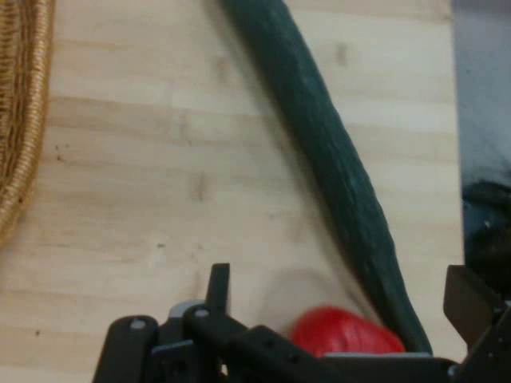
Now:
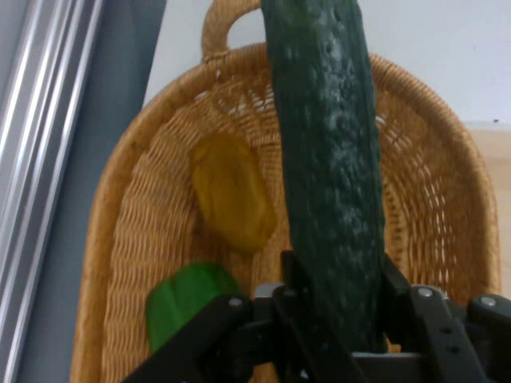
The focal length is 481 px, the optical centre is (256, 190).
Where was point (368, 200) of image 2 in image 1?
moved
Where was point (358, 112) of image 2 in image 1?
out of view
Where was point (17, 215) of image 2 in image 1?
out of view
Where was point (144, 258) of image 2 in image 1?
out of view
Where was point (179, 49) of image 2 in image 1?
out of view
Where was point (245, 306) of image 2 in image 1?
on the gripper
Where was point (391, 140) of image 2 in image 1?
out of view
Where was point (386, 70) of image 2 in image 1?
out of view
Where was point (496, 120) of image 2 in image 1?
out of view
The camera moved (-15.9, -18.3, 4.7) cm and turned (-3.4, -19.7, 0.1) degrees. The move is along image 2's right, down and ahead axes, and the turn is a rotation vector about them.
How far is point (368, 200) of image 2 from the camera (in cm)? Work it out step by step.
Match in image 1: it moved, so can't triangulate
Estimated depth ≈ 14.3 cm
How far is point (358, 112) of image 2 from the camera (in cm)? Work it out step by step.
Match in image 1: out of view, so can't triangulate
Estimated depth ≈ 13.9 cm
